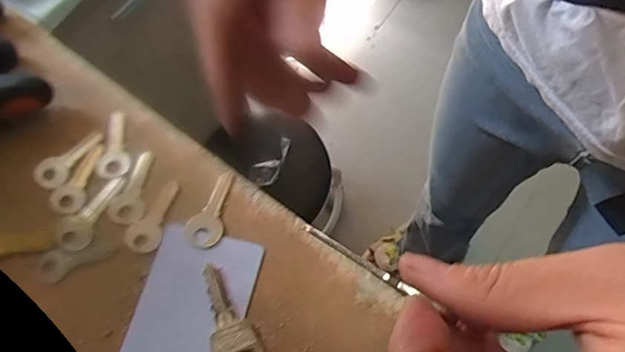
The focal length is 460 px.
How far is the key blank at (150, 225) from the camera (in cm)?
24.8
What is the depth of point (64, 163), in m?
0.26
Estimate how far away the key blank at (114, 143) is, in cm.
26.5
